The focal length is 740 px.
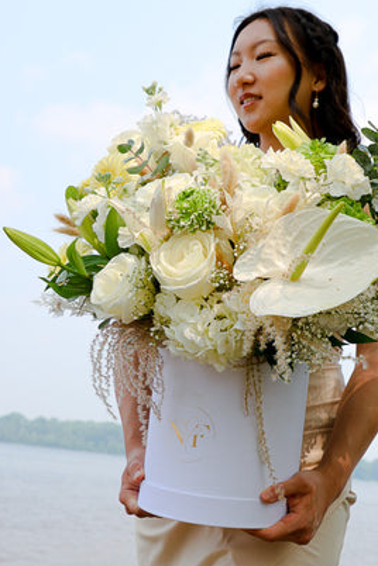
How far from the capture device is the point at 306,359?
1.36 m

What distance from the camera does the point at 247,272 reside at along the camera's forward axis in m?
1.30

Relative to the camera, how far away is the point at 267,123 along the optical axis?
2112 millimetres

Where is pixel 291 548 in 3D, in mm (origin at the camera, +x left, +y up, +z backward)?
(-234, -609, -1695)

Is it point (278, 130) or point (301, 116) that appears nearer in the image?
point (278, 130)

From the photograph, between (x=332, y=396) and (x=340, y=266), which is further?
(x=332, y=396)

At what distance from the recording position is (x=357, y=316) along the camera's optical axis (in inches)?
53.7

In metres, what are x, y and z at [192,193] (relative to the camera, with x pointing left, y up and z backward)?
(-0.01, 0.16, -1.35)

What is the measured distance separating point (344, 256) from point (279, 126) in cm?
34

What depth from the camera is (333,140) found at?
218 cm

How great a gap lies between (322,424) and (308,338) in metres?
0.59

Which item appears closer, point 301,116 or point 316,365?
point 316,365

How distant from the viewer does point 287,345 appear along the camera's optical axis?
133cm

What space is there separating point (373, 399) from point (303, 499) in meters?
0.32

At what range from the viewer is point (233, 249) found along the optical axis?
1.41 m

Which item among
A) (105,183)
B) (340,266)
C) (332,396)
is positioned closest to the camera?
(340,266)

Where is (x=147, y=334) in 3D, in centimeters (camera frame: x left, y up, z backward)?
(8, -10, -147)

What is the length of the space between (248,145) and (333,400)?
0.77 meters

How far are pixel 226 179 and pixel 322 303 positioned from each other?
0.31 metres

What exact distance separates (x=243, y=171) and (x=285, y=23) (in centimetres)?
87

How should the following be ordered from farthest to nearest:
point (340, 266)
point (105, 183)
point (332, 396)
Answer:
point (332, 396)
point (105, 183)
point (340, 266)

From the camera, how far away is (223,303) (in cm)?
135

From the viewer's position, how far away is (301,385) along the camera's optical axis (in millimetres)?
1528
